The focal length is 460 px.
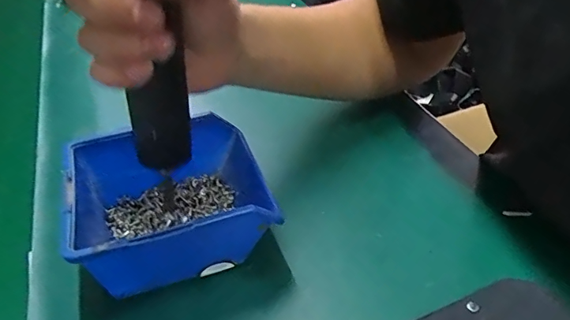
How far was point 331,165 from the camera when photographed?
16.04 inches

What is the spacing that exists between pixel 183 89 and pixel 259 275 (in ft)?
0.42

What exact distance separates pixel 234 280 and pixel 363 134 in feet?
0.62

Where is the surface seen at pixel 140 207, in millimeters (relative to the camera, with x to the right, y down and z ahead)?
(-106, 35, 339)

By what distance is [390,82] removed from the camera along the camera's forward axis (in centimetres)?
41.8

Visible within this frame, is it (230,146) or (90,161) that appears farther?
(230,146)

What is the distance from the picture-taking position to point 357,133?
421 millimetres

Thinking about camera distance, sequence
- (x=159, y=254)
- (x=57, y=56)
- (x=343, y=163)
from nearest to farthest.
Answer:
(x=159, y=254) < (x=343, y=163) < (x=57, y=56)

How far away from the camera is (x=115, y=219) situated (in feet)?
1.09

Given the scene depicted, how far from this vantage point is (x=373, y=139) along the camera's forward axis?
1.385ft

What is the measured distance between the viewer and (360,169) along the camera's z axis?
0.41m

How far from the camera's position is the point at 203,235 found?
0.26 m

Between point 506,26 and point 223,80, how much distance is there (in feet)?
0.55

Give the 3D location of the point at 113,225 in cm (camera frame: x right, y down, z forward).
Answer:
(-12.2, 4.6, 32.9)

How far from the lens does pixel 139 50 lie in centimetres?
22.8

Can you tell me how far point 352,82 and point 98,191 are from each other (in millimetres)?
221

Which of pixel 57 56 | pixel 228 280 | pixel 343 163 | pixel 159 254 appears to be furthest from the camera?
pixel 57 56

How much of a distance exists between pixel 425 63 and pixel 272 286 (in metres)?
0.25

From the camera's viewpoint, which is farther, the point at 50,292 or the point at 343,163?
the point at 343,163

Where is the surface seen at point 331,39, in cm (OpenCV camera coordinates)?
(3.7, -9.7, 36.9)

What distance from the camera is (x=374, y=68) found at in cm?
39.9

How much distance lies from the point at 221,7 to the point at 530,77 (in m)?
0.17

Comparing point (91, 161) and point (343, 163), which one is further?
point (343, 163)
